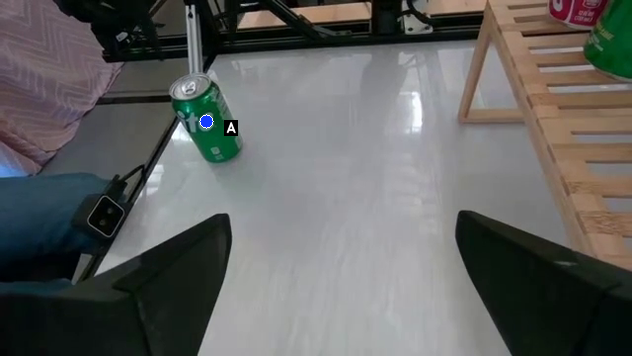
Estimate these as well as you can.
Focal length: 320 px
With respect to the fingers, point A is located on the left.
